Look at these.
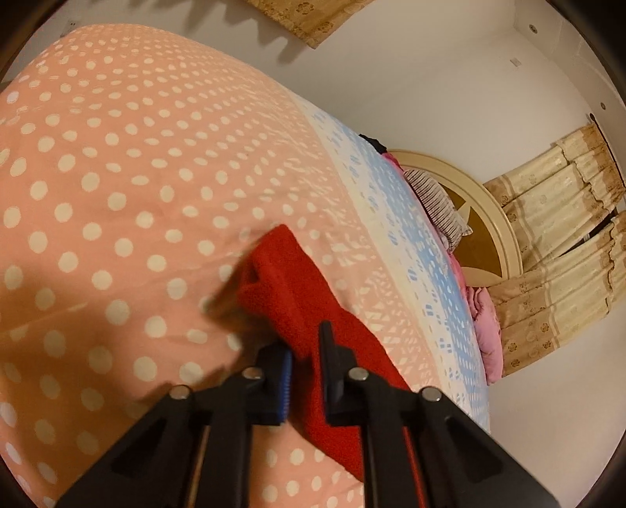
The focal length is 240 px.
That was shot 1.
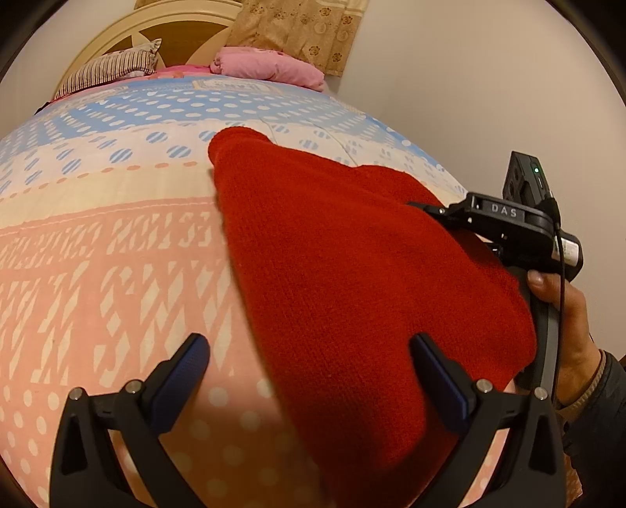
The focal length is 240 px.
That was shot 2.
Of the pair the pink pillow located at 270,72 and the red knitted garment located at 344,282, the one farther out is the pink pillow.
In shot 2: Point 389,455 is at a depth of 2.8 inches.
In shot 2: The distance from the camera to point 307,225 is 5.1 inches.
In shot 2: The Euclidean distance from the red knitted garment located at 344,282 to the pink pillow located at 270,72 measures 45.9 inches.
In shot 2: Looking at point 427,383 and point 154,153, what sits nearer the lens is point 427,383.
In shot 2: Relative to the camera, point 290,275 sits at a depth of 4.4 inches.
